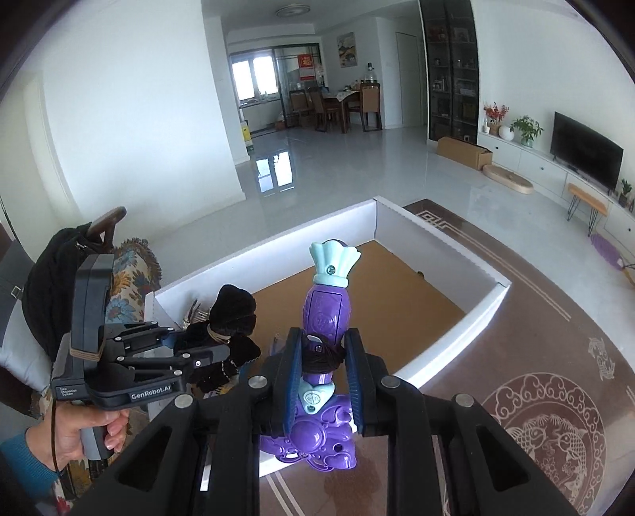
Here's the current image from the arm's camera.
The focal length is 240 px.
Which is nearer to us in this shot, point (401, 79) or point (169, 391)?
Point (169, 391)
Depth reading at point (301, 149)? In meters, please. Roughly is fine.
Approx. 3.2 m
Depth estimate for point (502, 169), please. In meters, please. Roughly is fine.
Approx. 2.0 m
